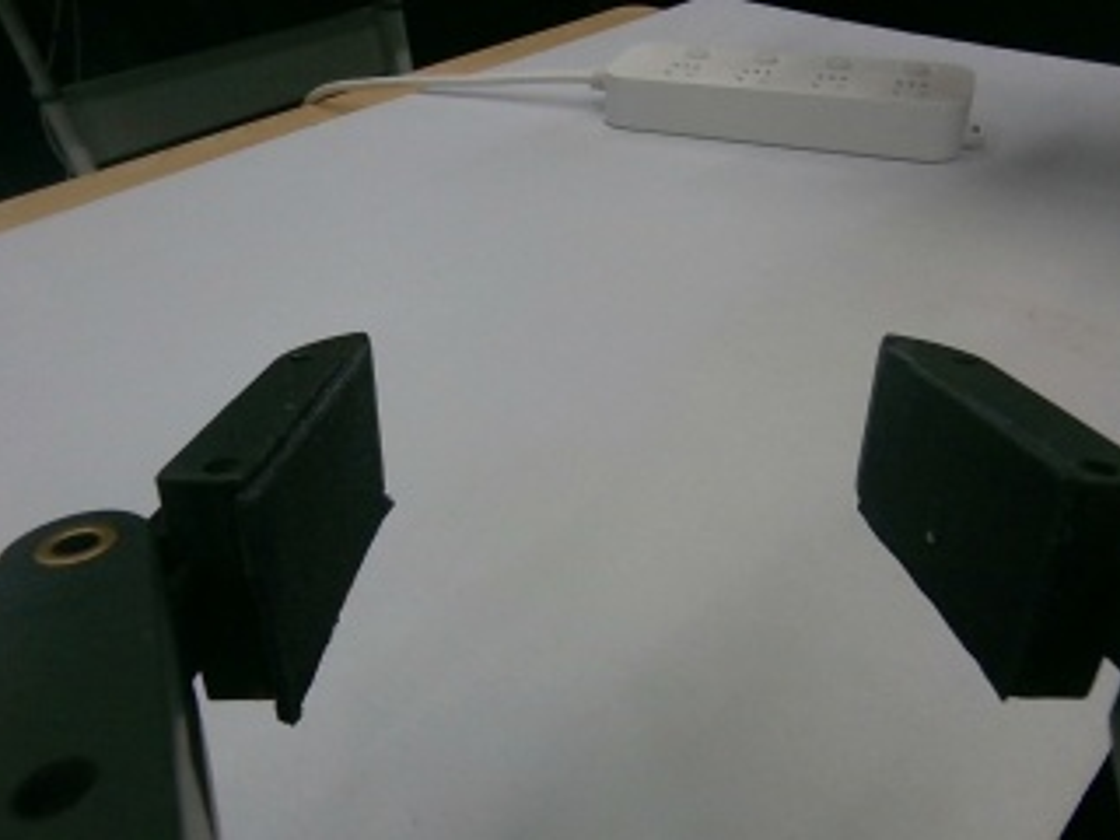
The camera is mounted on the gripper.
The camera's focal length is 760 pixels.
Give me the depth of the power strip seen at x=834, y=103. Roughly 40.6 centimeters from the viewpoint.
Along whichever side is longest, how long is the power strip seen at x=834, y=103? I'd say 20.1 centimeters.
